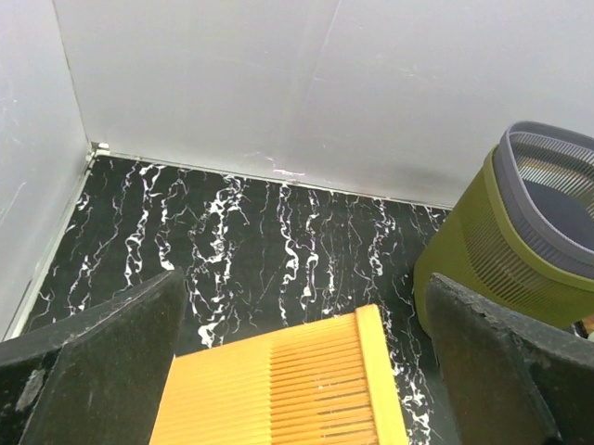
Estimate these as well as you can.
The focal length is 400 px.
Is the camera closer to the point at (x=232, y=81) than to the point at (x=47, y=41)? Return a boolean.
False

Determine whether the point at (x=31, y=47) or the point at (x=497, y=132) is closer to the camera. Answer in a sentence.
Comparing how far the point at (x=31, y=47) and the point at (x=497, y=132) are from the camera, the nearer is the point at (x=31, y=47).

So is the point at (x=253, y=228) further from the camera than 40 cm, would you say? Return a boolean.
True

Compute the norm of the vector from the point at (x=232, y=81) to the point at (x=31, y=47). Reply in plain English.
Straight-line distance, the point at (x=232, y=81) to the point at (x=31, y=47): 29.6 cm.

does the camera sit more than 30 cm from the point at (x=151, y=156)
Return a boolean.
True

